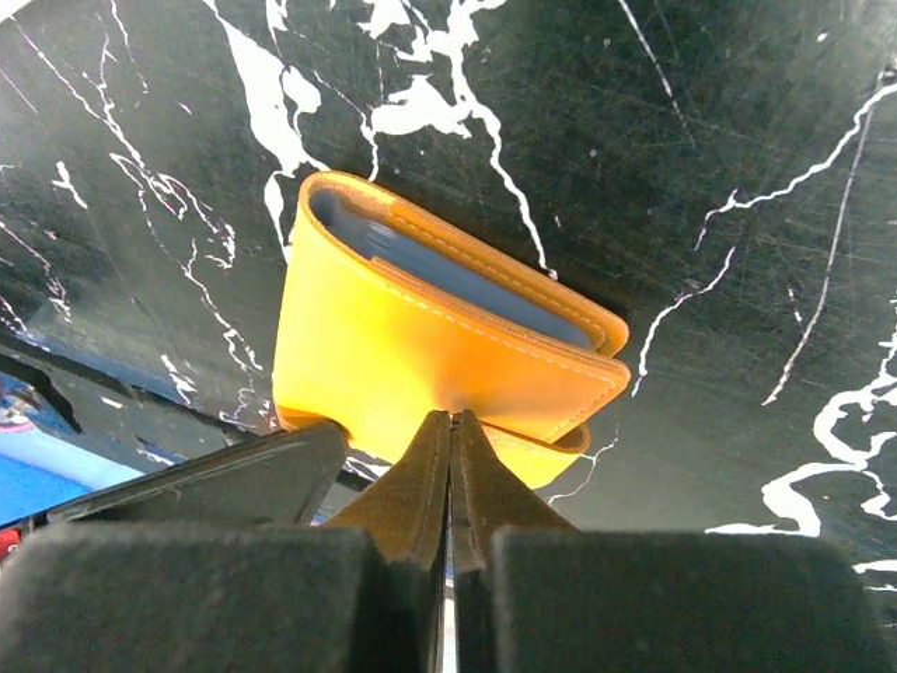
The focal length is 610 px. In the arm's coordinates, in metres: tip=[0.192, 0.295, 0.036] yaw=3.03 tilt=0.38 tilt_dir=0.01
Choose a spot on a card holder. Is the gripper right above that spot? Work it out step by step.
Card holder: pixel (425, 328)
Spot straight below the gripper: (479, 354)
Error right in the image ≈ -0.005 m
Error up in the image ≈ 0.035 m
Image right, in the arm's axes = (cos(yaw), sin(yaw)) = (cos(3.03), sin(3.03)) = (-0.994, 0.111)
Image up, in the arm's axes = (-sin(yaw), cos(yaw)) = (-0.111, -0.994)
Move = error right · image right + error up · image up = -0.005 · (-0.994, 0.111) + 0.035 · (-0.111, -0.994) = (0.001, -0.035) m
Goal = tip + move = (0.192, 0.295) + (0.001, -0.035) = (0.193, 0.260) m
Length of the move = √(0.001² + (-0.035)²) = 0.035 m
Lined up (within 0.02 m)? 0.035 ≥ 0.02, so no
